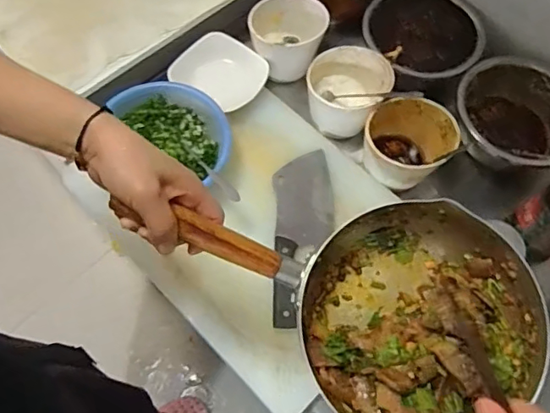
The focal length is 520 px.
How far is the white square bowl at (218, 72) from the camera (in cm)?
77.9
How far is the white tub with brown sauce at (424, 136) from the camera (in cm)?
71.6
